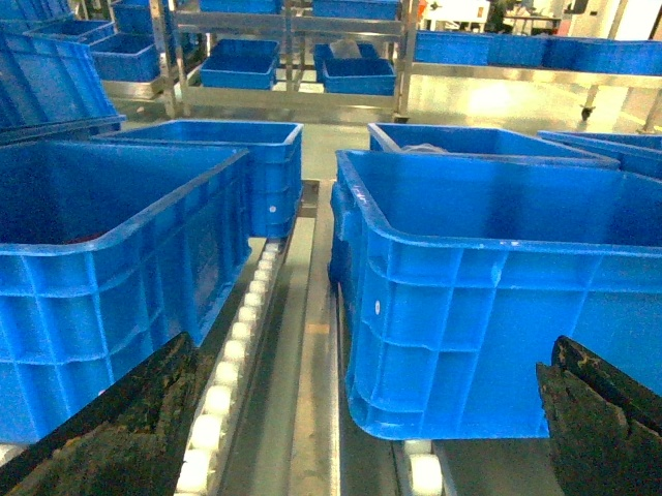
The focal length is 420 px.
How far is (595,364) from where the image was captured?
0.09m

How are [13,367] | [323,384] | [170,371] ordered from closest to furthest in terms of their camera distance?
[170,371] → [13,367] → [323,384]

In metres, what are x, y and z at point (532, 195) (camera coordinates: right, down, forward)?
(0.272, -0.088, 0.592)

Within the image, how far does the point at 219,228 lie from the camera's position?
0.49 metres

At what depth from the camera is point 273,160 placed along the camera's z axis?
25.99 inches

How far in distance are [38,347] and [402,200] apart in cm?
45.1

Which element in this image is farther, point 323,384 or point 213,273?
point 213,273

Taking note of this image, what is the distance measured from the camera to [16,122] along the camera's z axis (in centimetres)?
71.2

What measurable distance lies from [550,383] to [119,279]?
0.25 m

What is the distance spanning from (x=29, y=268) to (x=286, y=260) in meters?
0.47

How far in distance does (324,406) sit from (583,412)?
0.979ft

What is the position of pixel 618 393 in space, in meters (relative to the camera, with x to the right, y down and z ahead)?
(0.053, 0.026, 0.079)

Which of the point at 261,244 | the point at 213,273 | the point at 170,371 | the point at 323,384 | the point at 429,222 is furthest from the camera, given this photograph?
the point at 261,244

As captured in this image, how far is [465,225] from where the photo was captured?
0.60 meters

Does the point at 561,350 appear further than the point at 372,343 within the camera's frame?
No

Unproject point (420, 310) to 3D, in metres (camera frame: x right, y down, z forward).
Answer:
(0.050, 0.034, 0.265)

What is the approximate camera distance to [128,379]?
0.08 metres

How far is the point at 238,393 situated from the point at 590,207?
1.774ft

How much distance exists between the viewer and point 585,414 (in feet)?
0.28

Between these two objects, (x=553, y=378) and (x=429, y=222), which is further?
(x=429, y=222)

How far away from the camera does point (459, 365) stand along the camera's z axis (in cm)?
28.4

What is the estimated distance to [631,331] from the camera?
0.28 metres

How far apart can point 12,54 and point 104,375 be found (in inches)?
30.41
